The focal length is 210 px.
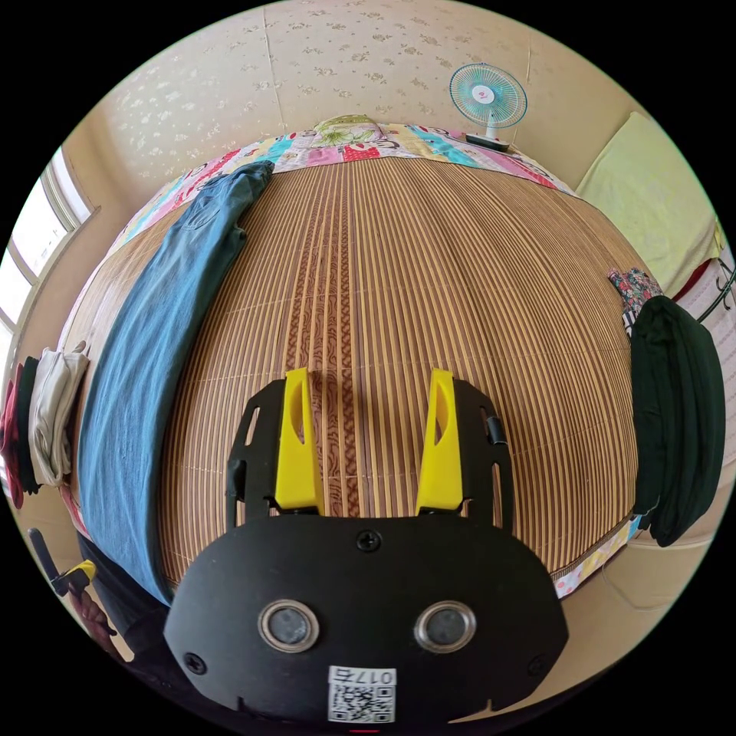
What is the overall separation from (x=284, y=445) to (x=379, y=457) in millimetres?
61

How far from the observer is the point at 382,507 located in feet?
0.36

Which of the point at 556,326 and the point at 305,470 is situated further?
the point at 556,326

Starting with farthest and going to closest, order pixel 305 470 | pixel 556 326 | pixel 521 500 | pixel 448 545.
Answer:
pixel 556 326 → pixel 521 500 → pixel 305 470 → pixel 448 545

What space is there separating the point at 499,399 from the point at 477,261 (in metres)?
0.13

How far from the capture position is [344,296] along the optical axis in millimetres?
162

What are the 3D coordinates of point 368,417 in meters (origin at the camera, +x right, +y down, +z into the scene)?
(0.000, 0.025, 0.128)

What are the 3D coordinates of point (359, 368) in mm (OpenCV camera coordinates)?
(-5, -5, 139)

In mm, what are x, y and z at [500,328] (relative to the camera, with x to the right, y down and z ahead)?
(99, -35, 140)

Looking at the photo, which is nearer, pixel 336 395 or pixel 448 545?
pixel 448 545

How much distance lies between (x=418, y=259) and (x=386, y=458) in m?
0.16

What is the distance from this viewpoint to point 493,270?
162mm

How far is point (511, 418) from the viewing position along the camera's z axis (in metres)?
0.12

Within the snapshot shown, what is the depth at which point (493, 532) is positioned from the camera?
4.3 centimetres

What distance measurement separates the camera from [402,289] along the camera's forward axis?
160 mm

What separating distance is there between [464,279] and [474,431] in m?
0.14

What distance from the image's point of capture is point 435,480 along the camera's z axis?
0.07 m

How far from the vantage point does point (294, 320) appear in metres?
0.16

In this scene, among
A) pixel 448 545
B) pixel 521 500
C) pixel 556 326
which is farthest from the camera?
pixel 556 326

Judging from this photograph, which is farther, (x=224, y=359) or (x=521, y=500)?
(x=224, y=359)

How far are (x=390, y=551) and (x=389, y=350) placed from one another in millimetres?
116

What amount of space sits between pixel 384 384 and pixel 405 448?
4.1cm

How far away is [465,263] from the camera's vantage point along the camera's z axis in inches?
6.55
